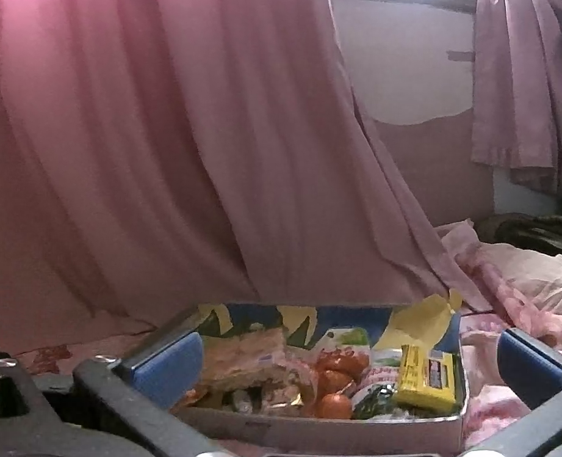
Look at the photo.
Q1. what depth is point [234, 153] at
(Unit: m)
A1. 0.684 metres.

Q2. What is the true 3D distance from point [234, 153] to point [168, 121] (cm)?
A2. 11.7 centimetres.

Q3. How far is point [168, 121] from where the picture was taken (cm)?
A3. 68.4 centimetres.

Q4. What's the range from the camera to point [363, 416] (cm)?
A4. 35.7 centimetres.

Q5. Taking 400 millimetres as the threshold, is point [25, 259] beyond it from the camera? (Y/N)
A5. Y.

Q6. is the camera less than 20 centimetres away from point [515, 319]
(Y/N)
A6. N.

